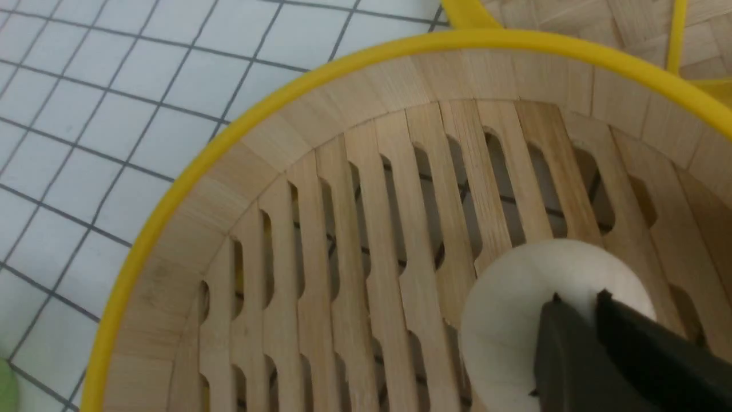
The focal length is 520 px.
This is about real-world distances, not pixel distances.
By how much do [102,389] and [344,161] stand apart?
11.9 cm

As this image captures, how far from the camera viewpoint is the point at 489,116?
198mm

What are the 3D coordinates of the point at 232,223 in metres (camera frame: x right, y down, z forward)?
(-0.060, 0.003, 0.215)

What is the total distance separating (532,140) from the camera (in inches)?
7.33

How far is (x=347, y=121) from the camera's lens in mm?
212

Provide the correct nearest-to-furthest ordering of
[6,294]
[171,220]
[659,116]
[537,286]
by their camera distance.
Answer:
[537,286], [659,116], [171,220], [6,294]

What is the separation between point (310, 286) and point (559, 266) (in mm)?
106

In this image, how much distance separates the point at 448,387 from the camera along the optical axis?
0.171 m

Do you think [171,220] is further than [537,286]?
Yes

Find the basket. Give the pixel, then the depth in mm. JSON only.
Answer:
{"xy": [354, 241], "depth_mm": 203}

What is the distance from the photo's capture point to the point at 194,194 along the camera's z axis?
191mm

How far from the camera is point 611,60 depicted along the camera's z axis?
16.1cm

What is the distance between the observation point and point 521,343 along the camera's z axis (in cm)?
12.0

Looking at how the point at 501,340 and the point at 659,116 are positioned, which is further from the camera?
the point at 659,116

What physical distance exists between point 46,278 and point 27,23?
23.9 centimetres

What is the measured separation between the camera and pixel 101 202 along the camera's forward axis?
0.961 ft

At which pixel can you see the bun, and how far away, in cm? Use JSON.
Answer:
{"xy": [508, 320], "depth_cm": 12.3}

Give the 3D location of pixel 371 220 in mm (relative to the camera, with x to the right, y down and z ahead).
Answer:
(-2, 2, 203)

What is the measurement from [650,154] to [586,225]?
31mm
